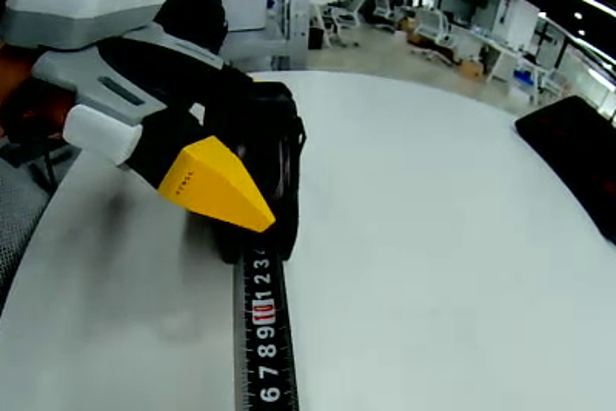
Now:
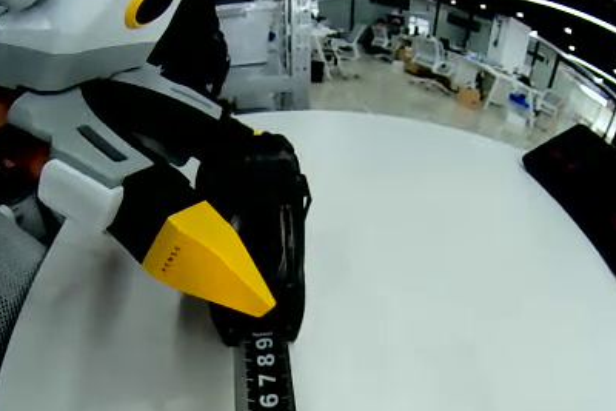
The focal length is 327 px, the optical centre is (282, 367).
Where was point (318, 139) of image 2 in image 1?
[314, 94]
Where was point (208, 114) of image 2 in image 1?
[211, 65]
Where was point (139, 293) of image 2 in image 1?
[142, 229]
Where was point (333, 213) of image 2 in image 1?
[328, 159]
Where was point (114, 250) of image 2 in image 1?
[121, 191]
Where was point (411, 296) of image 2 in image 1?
[401, 231]
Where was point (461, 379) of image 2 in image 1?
[448, 306]
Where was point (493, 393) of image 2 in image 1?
[479, 321]
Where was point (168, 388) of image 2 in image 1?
[171, 307]
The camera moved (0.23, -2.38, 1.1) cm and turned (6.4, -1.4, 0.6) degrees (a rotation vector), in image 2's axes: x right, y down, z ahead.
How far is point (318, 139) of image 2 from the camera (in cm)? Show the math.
Same point in image 1: (314, 94)
Lens distortion: too large to triangulate
Depth ≈ 28.8 cm
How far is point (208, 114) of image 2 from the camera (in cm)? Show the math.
Same point in image 1: (211, 65)
Lens distortion: too large to triangulate
Depth ≈ 13.2 cm
